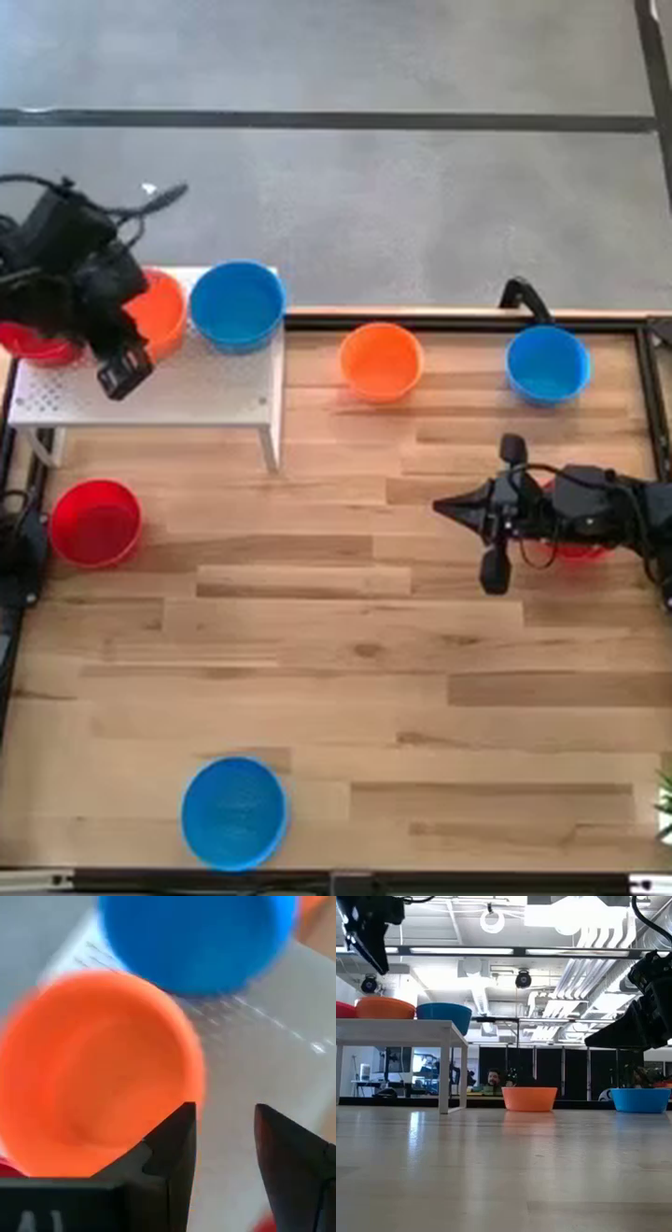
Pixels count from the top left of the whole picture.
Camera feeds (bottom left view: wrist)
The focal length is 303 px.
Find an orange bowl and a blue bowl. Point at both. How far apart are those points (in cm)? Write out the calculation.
Orange bowl: at (89, 1073), depth ≈ 20.7 cm
Blue bowl: at (193, 938), depth ≈ 20.5 cm
Offset across the image ≈ 11.6 cm
Depth offset = 20.7 - 20.5 = 0.2 cm
Distance = √(offset across the image² + depth offset²) = √(11.6² + 0.2²) = 11.6 cm
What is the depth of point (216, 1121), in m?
0.205
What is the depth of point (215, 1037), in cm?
21.5
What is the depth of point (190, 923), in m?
0.206
